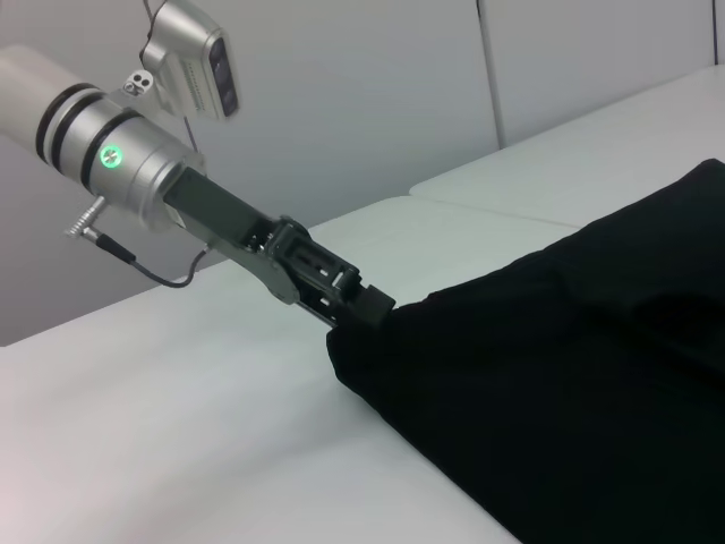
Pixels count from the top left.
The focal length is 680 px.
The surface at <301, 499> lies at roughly 34.9 centimetres from the camera.
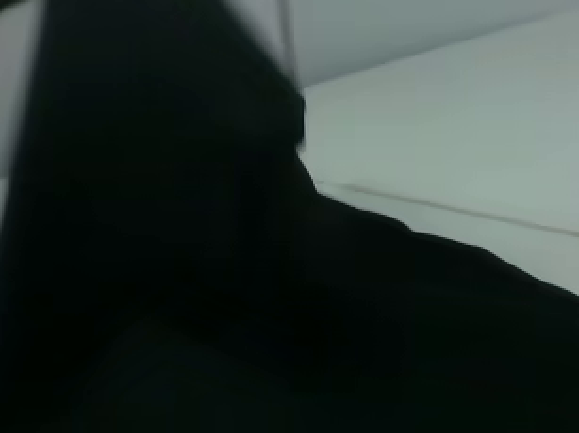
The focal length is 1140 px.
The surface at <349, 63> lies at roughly 106.3 centimetres from the camera.
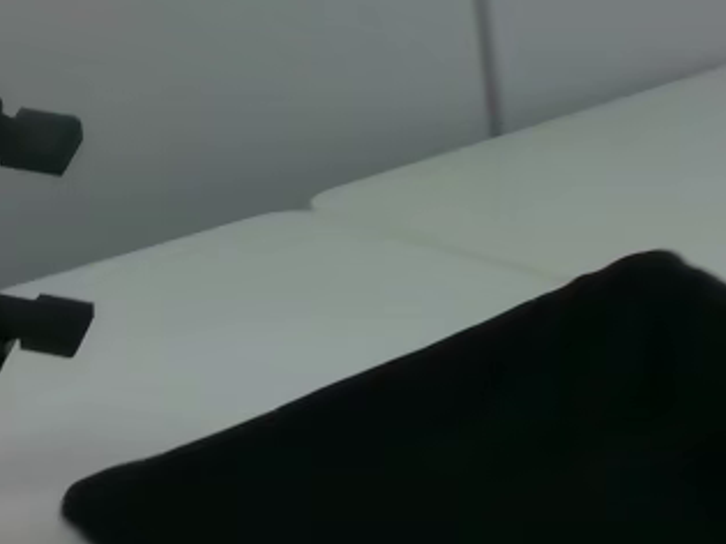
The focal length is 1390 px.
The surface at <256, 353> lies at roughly 61.7 centimetres from the camera.
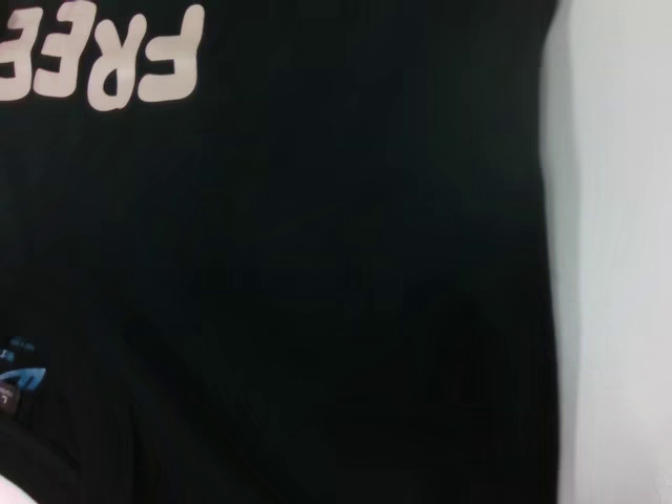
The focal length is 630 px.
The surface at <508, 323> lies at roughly 21.4 centimetres from the camera.
